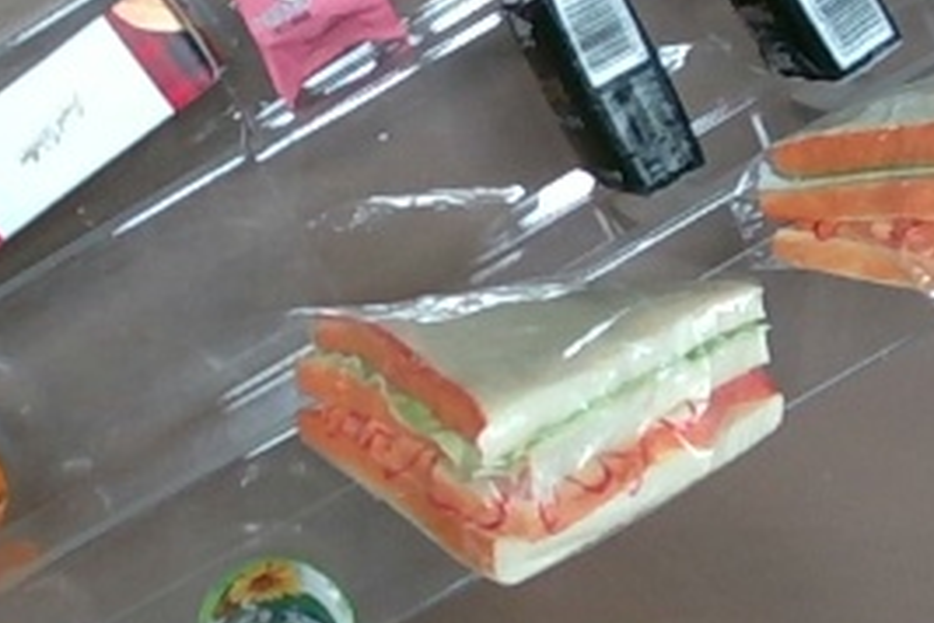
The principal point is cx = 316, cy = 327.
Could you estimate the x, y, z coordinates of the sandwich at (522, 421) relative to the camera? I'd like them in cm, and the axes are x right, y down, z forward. [5.0, 2.3, 32.6]
